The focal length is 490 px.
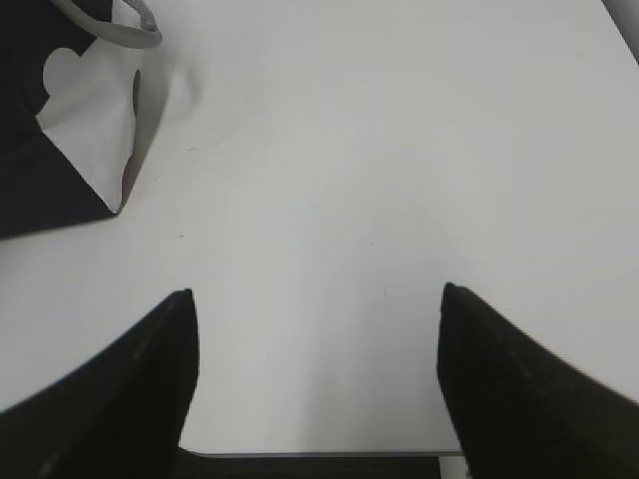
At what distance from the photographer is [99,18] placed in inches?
15.89

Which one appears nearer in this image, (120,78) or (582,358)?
(582,358)

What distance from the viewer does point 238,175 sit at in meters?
0.45

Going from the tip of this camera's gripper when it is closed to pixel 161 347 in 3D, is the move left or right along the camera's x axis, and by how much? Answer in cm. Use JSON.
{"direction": "left", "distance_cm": 3.0}

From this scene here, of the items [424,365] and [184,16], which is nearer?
[424,365]

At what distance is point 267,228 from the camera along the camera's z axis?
16.45 inches

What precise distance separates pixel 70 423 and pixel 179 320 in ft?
0.12

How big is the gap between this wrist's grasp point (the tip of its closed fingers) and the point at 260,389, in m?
0.24

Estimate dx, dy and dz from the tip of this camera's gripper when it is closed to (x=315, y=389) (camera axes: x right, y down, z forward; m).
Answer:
(-0.004, 0.091, 0.219)

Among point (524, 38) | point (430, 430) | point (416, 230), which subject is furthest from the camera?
point (524, 38)

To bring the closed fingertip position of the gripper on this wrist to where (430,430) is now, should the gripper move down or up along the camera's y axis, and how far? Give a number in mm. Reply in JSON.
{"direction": "down", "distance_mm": 111}

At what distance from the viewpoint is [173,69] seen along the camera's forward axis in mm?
545

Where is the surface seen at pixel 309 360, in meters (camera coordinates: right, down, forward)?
(-0.009, 0.100, 0.351)

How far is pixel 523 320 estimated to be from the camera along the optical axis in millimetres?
358

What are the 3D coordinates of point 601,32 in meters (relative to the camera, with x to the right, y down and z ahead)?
(0.303, -0.205, 0.535)

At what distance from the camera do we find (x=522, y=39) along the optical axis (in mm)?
536

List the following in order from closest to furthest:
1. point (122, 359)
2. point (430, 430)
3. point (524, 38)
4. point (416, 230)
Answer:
point (122, 359), point (430, 430), point (416, 230), point (524, 38)

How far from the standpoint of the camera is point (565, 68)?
0.51 meters

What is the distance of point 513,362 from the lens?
8.4 centimetres

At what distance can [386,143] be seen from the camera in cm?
46.3

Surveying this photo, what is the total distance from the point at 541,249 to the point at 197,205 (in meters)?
0.29

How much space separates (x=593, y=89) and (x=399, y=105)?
0.19m

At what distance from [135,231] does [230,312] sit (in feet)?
0.39

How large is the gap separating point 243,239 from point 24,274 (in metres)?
0.18

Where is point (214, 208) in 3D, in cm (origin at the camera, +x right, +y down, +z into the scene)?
(-9.5, -1.2, 43.3)

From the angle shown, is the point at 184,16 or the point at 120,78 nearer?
the point at 120,78

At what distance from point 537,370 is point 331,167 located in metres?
0.38
